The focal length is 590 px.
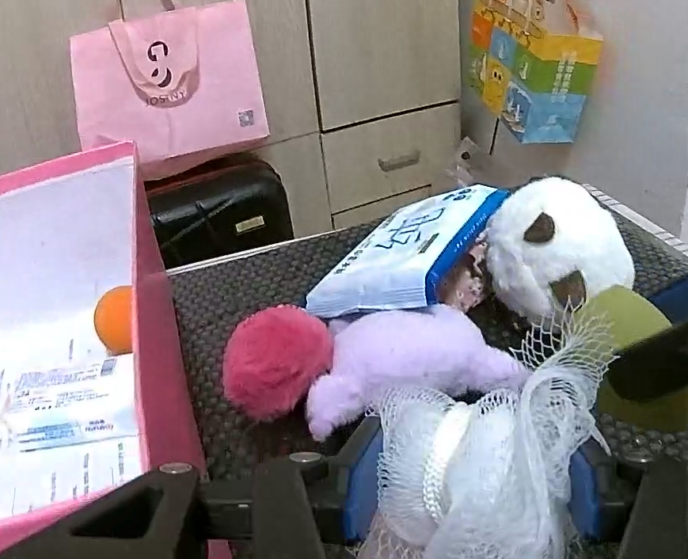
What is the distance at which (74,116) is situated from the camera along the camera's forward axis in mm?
962

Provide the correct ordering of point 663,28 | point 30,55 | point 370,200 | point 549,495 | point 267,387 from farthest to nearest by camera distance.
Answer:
1. point 370,200
2. point 30,55
3. point 663,28
4. point 267,387
5. point 549,495

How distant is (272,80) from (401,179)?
1.279 ft

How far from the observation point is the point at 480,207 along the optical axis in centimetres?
33.3

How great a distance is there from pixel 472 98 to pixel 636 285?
0.986 metres

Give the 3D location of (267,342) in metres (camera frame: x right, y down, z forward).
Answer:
(-0.037, 0.029, 0.280)

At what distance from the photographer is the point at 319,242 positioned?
0.441 metres

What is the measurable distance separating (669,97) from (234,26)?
70.1cm

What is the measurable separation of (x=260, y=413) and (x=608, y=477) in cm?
20.4

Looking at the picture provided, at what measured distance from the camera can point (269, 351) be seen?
27.8 cm

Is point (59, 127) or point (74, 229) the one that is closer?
point (74, 229)

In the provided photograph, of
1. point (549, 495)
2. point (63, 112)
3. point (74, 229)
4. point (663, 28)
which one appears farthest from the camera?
point (63, 112)

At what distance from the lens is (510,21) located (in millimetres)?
885

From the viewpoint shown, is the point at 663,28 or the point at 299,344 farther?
the point at 663,28

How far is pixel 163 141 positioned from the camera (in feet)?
3.003

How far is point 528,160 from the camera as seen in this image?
1.118 metres

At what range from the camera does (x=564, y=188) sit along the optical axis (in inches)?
11.54

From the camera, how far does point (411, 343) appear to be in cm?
26.4

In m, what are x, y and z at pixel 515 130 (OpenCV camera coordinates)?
(0.276, -0.249, 0.929)

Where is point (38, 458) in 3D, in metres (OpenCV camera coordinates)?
(-0.166, 0.090, 0.273)

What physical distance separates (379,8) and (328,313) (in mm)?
986

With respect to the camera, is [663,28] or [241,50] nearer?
[663,28]

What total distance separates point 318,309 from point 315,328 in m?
0.034
